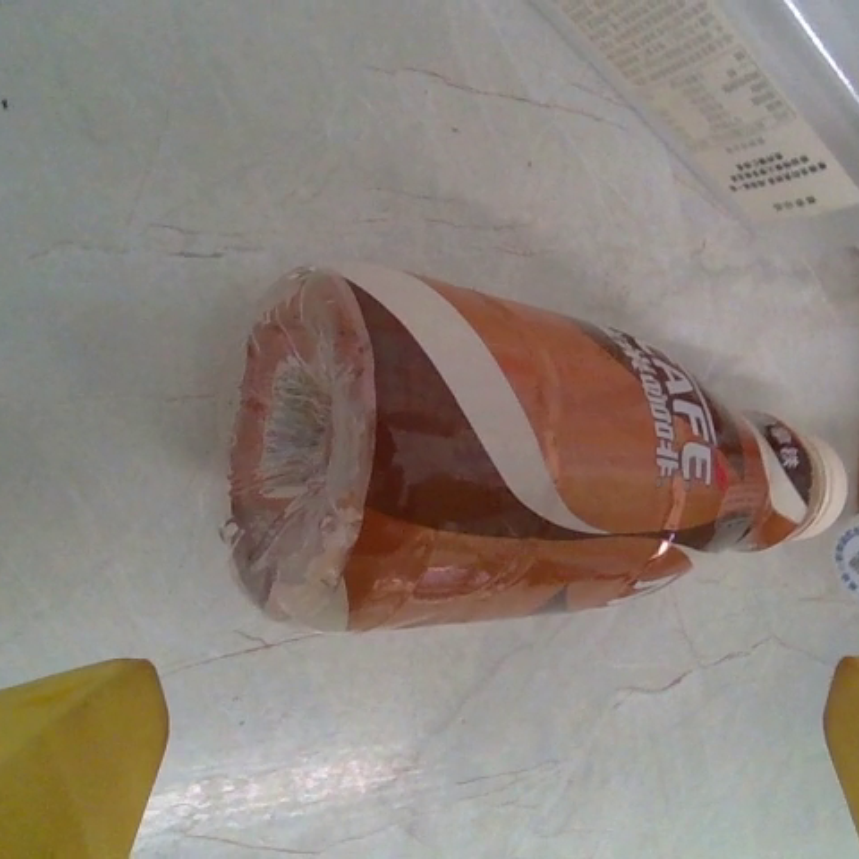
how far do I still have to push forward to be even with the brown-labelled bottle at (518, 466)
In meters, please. 0.018 meters.
